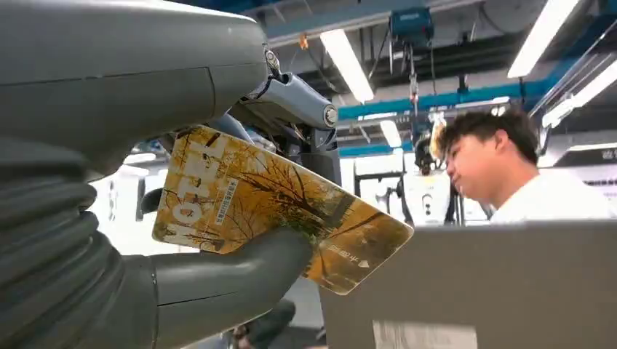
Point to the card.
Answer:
(273, 207)

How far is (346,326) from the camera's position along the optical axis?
24.3 centimetres
